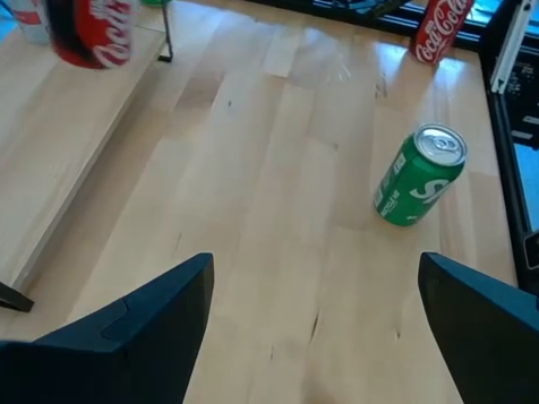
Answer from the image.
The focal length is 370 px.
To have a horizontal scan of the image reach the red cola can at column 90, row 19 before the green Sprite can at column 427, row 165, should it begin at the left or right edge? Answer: left
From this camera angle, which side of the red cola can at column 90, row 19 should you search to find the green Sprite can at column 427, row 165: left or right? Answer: right
